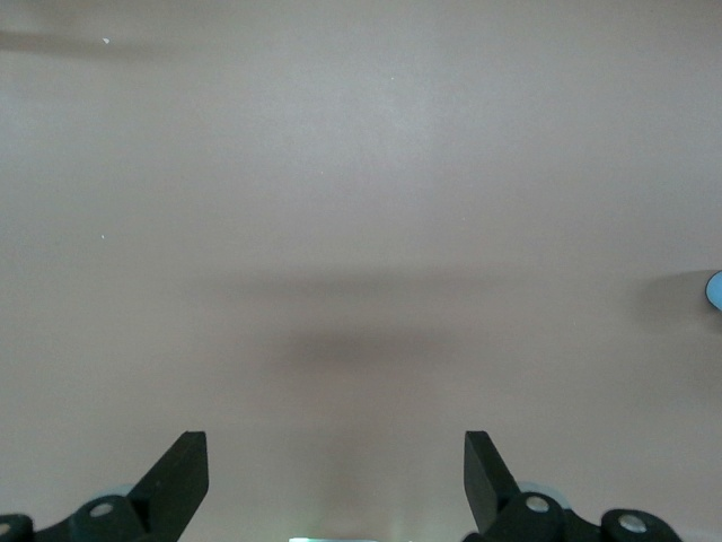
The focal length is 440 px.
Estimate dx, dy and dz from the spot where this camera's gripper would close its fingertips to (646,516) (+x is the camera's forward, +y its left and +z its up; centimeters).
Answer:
(-6.8, -7.3, 0.9)

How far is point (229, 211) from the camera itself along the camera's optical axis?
574 mm

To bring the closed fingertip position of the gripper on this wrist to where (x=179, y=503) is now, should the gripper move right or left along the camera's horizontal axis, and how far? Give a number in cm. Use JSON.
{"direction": "left", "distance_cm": 4.5}

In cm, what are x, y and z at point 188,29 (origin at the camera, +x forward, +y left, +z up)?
(52.4, 21.2, 29.7)

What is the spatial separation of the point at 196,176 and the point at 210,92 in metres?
0.106

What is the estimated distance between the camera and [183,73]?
536 millimetres

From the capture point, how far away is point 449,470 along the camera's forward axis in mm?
657

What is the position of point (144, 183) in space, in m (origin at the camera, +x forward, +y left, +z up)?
(0.568, 0.287, 0.121)

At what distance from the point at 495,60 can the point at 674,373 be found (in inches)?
19.58

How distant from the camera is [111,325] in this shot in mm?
614

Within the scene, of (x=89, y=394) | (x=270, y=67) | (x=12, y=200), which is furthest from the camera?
(x=89, y=394)

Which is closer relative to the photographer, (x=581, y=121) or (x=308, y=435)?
(x=581, y=121)

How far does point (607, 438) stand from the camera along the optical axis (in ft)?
2.108

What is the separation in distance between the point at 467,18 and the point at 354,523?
728mm

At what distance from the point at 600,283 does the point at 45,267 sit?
759 millimetres

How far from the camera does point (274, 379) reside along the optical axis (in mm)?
629

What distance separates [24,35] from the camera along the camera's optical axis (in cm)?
52.8

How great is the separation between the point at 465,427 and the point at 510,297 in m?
0.204

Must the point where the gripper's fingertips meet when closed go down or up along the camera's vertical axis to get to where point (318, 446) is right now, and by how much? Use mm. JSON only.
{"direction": "down", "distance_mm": 193}

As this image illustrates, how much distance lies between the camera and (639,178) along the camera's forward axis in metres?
0.557

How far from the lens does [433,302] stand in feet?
1.961

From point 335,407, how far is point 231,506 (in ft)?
0.793

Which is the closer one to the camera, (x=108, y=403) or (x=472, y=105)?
(x=472, y=105)

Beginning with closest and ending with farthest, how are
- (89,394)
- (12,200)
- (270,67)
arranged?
(270,67) → (12,200) → (89,394)

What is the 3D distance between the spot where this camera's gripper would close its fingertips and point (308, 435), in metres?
0.520

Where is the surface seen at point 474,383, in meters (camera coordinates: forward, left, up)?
(0.625, -0.157, -0.154)
